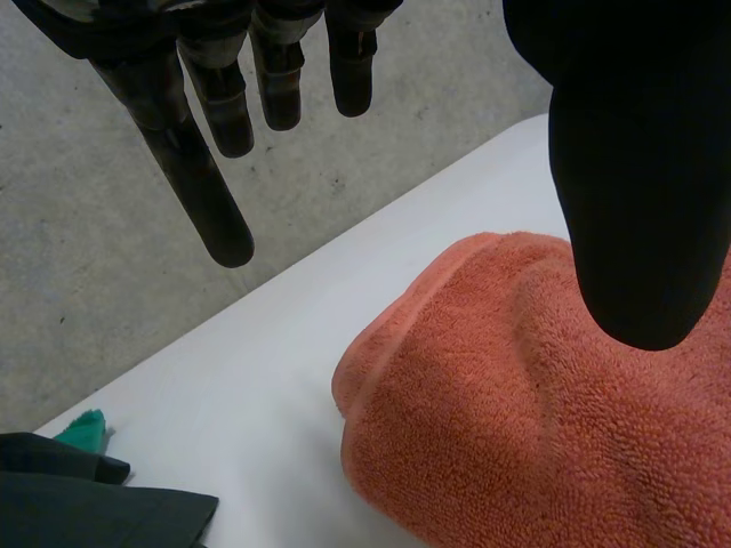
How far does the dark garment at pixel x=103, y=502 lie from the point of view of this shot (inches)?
9.7 in.
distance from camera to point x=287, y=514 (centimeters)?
25.0 cm.
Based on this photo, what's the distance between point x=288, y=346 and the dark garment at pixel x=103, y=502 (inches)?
8.3 in.
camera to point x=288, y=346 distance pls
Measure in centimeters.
43.6 cm.
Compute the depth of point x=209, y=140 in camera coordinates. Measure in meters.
0.608 m.
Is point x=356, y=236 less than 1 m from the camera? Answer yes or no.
Yes.
